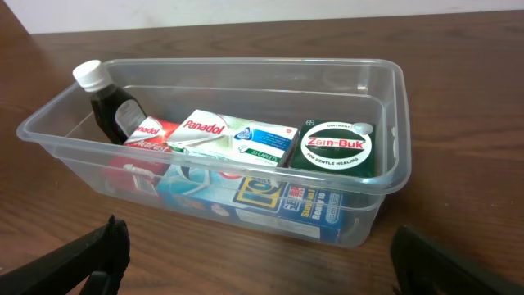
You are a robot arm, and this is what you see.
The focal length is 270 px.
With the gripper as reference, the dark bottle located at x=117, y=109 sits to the left.
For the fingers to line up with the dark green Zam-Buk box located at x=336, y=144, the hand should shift 6 centimeters to the right.
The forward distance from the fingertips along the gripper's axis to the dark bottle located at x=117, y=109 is 21 centimeters.
